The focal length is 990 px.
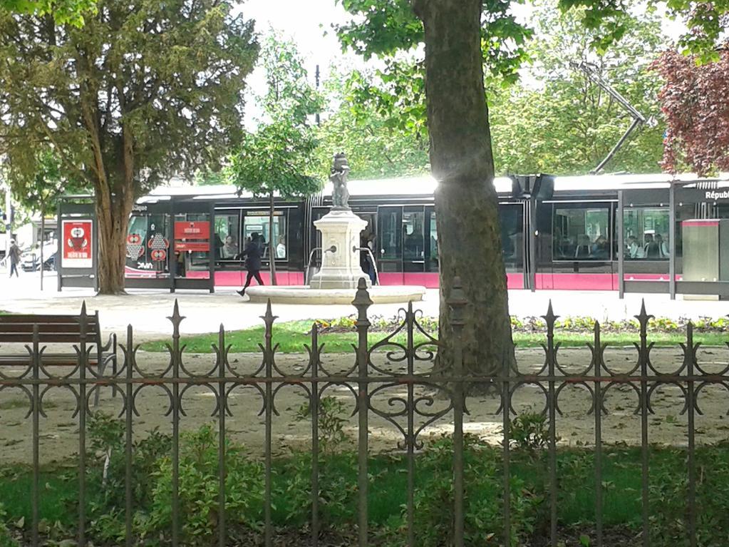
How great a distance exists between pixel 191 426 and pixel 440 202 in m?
2.90

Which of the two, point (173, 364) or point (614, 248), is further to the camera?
point (614, 248)

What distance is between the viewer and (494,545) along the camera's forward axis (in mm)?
4293

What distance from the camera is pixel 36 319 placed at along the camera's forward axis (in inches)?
366

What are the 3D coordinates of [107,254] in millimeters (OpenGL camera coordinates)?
(-7491, 562, -28893)

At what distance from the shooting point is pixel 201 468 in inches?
182

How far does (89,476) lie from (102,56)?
2362 centimetres

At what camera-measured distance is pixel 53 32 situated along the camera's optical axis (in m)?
27.3

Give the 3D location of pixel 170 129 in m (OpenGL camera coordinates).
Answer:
(-5.44, 4.04, -27.75)

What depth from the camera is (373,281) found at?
94.5 ft

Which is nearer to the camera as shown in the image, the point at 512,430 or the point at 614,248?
the point at 512,430

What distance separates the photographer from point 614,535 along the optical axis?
4.95 m

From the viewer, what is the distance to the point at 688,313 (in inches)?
774

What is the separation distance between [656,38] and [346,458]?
39827 mm

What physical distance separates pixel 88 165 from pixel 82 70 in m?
2.57

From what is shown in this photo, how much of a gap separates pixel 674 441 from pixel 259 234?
27436mm

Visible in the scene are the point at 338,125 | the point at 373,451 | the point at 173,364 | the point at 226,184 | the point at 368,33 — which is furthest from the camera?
the point at 338,125

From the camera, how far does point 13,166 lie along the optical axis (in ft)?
89.1

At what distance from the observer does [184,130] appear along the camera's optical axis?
27.9 meters

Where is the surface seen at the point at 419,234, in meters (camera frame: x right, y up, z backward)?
(1.76, 1.24, -31.78)

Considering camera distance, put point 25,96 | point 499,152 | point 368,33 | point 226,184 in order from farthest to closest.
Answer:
1. point 499,152
2. point 226,184
3. point 25,96
4. point 368,33

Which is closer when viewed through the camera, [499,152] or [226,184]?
[226,184]

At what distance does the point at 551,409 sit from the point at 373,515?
142 cm
